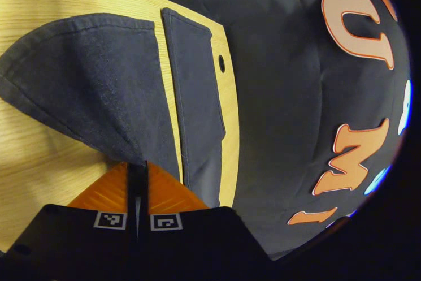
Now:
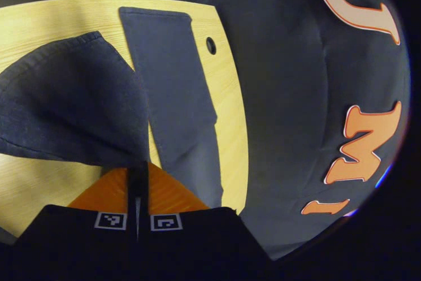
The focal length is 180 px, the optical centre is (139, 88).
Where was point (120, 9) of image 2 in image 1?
[164, 9]
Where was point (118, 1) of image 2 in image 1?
[161, 2]
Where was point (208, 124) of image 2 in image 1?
[218, 139]
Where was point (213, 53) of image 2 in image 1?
[222, 71]
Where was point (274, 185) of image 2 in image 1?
[261, 201]
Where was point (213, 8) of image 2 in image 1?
[222, 27]
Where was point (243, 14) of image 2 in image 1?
[250, 36]
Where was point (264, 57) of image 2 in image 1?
[265, 79]
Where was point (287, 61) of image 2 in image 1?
[286, 83]
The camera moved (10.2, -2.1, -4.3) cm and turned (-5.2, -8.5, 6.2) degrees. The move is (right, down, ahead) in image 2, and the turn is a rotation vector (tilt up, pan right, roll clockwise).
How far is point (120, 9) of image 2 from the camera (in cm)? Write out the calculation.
In image 1: (164, 9)
Lens distortion: too large to triangulate
Depth by eye ≈ 31.6 cm
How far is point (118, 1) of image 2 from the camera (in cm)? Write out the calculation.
In image 1: (161, 2)
Lens distortion: too large to triangulate
Depth by eye ≈ 32.0 cm
